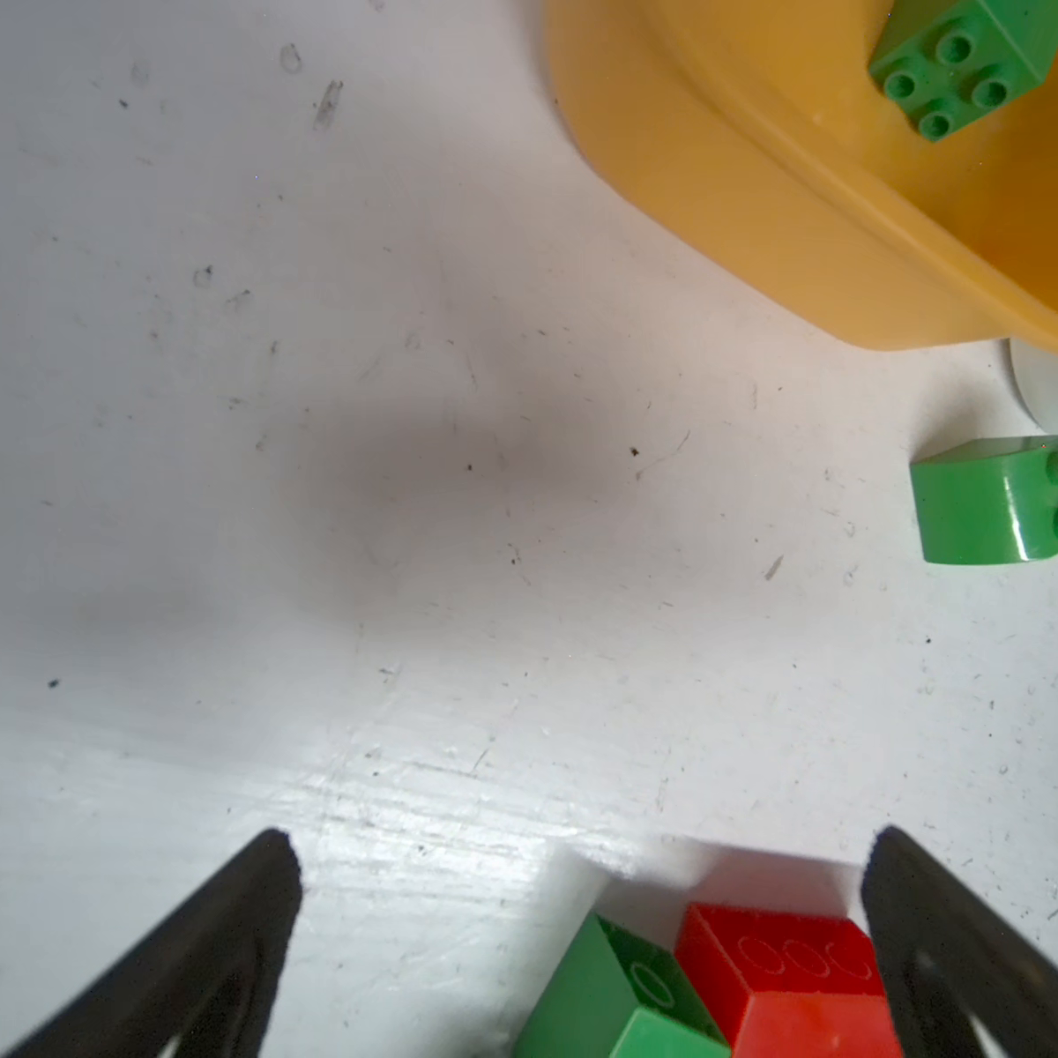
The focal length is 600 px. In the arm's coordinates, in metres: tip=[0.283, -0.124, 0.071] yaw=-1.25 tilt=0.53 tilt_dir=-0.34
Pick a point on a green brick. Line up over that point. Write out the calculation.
Green brick: pixel (618, 1004)
Going straight down, the gripper lands at: (488, 715)
Gap right in the picture ≈ 0.024 m
Gap up in the picture ≈ -0.060 m
Picture right, in the arm's axes = (cos(yaw), sin(yaw)) = (cos(-1.25), sin(-1.25)) = (0.315, -0.949)
Picture up, in the arm's axes = (-sin(yaw), cos(yaw)) = (0.949, 0.315)
Move = gap right · picture right + gap up · picture up = 0.024 · (0.315, -0.949) + (-0.060) · (0.949, 0.315) = (-0.049, -0.042) m
Target = tip + move = (0.283, -0.124) + (-0.049, -0.042) = (0.234, -0.166) m
Distance to move = √((-0.049)² + (-0.042)²) = 0.065 m
Already lined up (within 0.02 m)? 0.065 ≥ 0.02, so no
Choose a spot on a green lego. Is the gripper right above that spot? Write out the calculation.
Green lego: pixel (1000, 512)
Going straight down, the gripper lands at: (488, 715)
Gap right in the picture ≈ 0.146 m
Gap up in the picture ≈ 0.047 m
Picture right, in the arm's axes = (cos(yaw), sin(yaw)) = (cos(-1.25), sin(-1.25)) = (0.315, -0.949)
Picture up, in the arm's axes = (-sin(yaw), cos(yaw)) = (0.949, 0.315)
Move = gap right · picture right + gap up · picture up = 0.146 · (0.315, -0.949) + 0.047 · (0.949, 0.315) = (0.091, -0.124) m
Target = tip + move = (0.283, -0.124) + (0.091, -0.124) = (0.374, -0.248) m
Distance to move = √(0.091² + (-0.124)²) = 0.154 m
Lined up (within 0.02 m)? 0.154 ≥ 0.02, so no
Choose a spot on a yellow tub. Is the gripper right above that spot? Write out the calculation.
Yellow tub: pixel (1053, 226)
Going straight down, the gripper lands at: (488, 715)
Gap right in the picture ≈ 0.148 m
Gap up in the picture ≈ 0.121 m
Picture right, in the arm's axes = (cos(yaw), sin(yaw)) = (cos(-1.25), sin(-1.25)) = (0.315, -0.949)
Picture up, in the arm's axes = (-sin(yaw), cos(yaw)) = (0.949, 0.315)
Move = gap right · picture right + gap up · picture up = 0.148 · (0.315, -0.949) + 0.121 · (0.949, 0.315) = (0.161, -0.102) m
Target = tip + move = (0.283, -0.124) + (0.161, -0.102) = (0.444, -0.226) m
Distance to move = √(0.161² + (-0.102)²) = 0.191 m
Lined up (within 0.02 m)? 0.191 ≥ 0.02, so no
